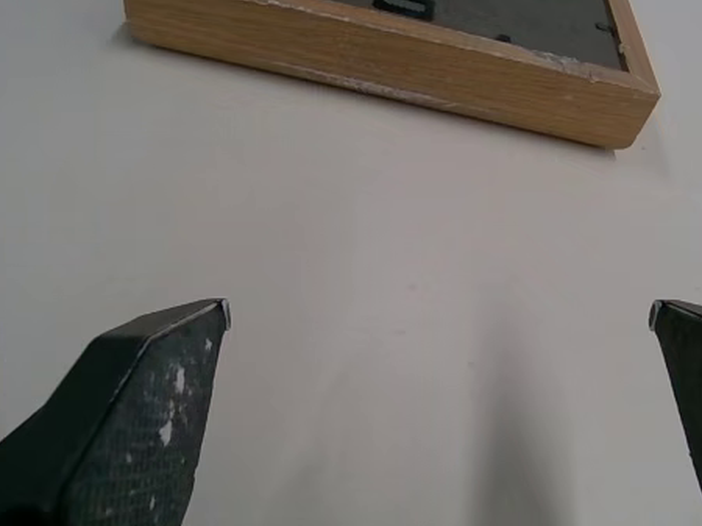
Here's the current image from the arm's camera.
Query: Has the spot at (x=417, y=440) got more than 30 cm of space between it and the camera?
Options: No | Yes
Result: No
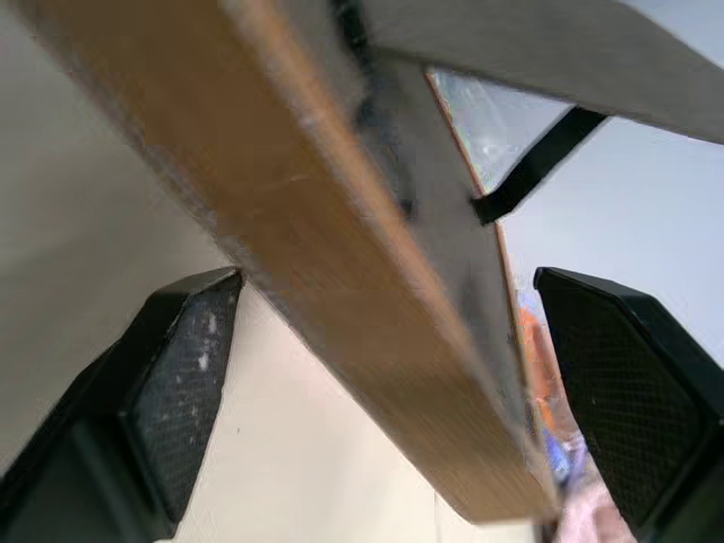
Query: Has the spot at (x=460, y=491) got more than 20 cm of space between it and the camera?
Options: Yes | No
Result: No
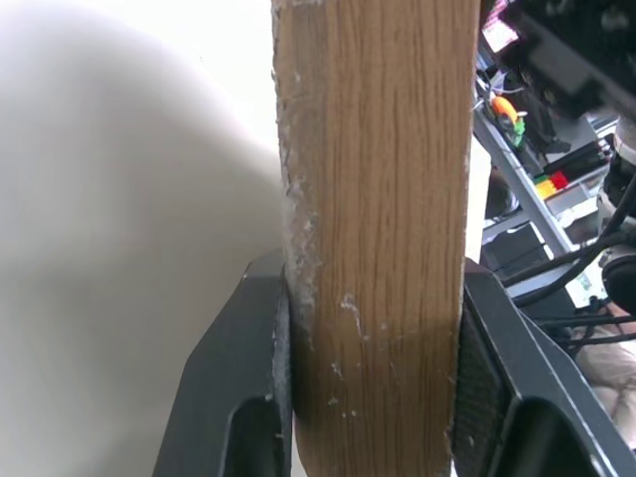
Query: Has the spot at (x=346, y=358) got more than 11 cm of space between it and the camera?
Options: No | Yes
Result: No
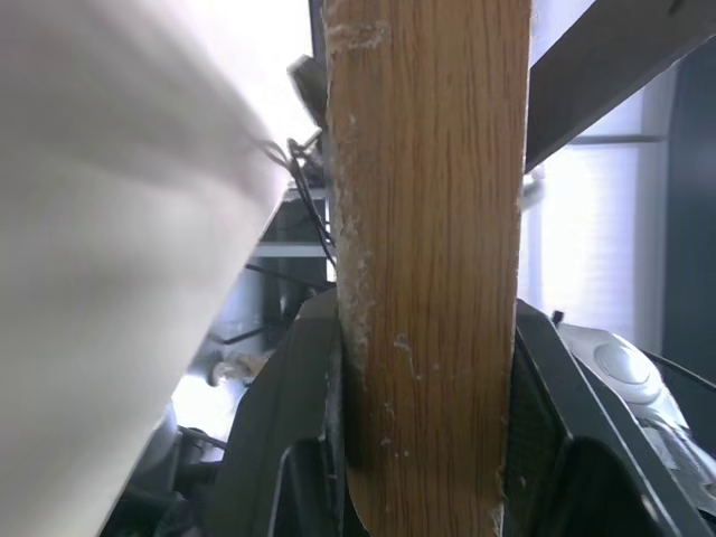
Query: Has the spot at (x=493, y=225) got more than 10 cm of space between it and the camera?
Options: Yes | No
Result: No
